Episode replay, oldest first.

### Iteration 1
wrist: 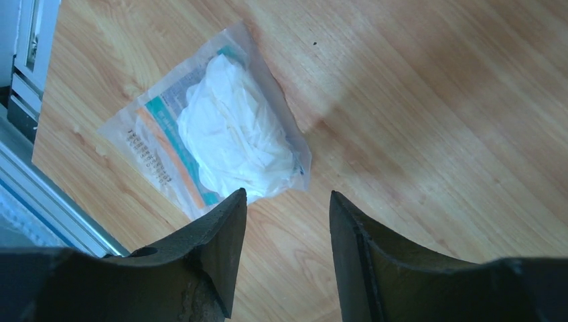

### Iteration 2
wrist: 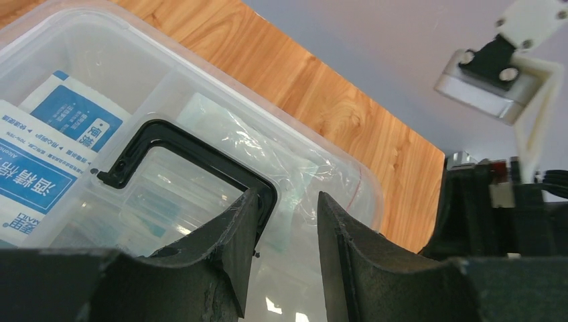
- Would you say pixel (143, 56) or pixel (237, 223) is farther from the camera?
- pixel (143, 56)
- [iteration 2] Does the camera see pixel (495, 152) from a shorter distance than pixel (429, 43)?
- no
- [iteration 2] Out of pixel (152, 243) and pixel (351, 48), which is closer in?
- pixel (152, 243)
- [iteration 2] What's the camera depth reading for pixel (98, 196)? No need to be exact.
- roughly 0.24 metres
